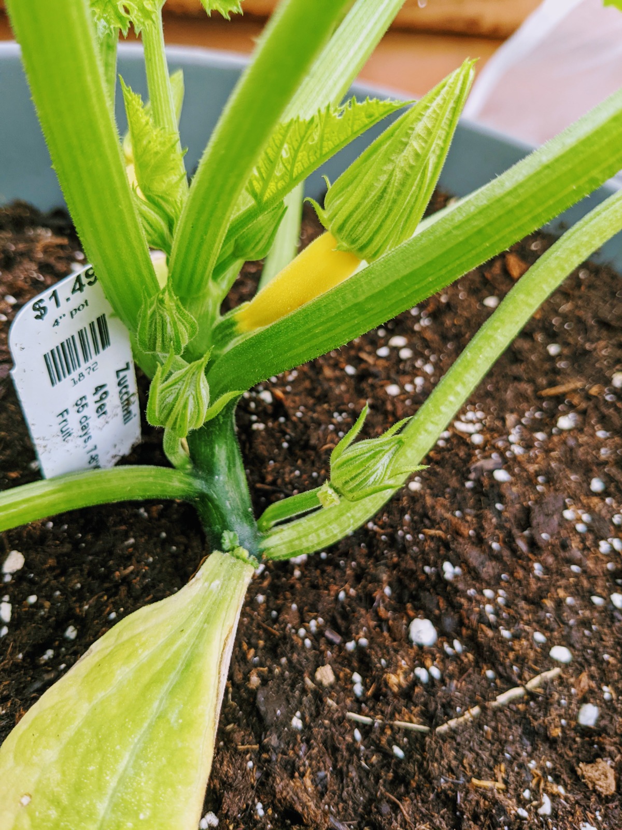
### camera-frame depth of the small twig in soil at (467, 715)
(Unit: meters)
0.347 meters.

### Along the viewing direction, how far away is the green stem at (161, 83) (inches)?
13.0 inches.

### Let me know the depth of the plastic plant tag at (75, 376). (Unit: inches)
12.9 inches.

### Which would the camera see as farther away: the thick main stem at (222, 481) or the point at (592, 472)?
The point at (592, 472).

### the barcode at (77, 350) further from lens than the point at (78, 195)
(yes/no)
Yes.

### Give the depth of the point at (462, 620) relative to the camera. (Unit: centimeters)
37.1 centimeters.

